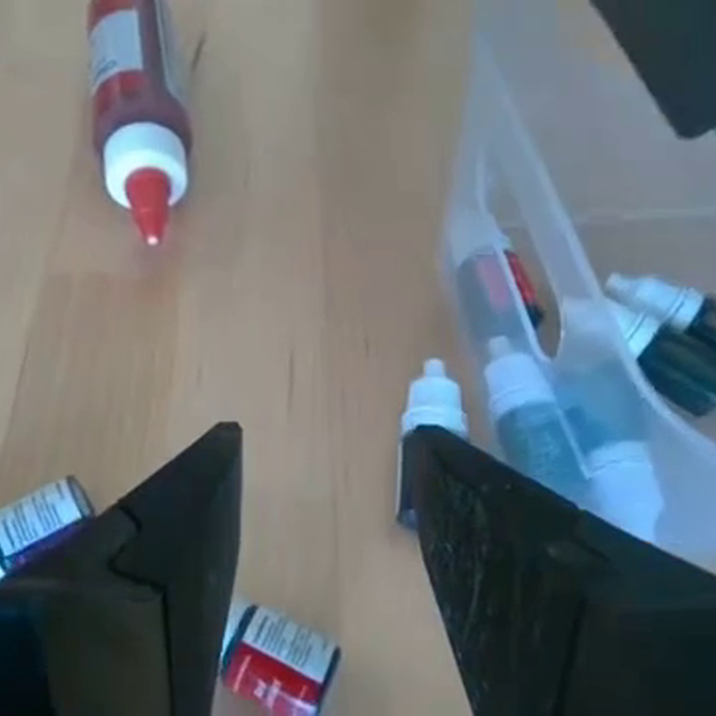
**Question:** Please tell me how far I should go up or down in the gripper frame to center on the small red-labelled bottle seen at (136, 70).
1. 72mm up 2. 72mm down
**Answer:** 1

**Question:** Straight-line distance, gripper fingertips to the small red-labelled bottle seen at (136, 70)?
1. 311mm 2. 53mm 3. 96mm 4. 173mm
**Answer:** 4

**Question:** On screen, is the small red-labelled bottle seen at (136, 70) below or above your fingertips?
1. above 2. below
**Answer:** 1

